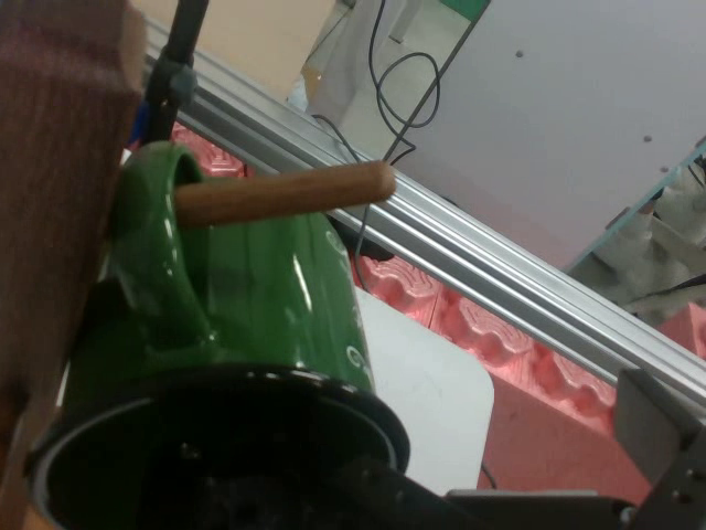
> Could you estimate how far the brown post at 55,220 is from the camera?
5.0 inches.
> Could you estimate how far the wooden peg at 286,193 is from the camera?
5.4 inches.
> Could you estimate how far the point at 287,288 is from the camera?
6.1 inches.
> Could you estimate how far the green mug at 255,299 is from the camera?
5.9 inches.
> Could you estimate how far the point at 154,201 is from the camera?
5.4 inches.
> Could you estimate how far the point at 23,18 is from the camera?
4.1 inches.
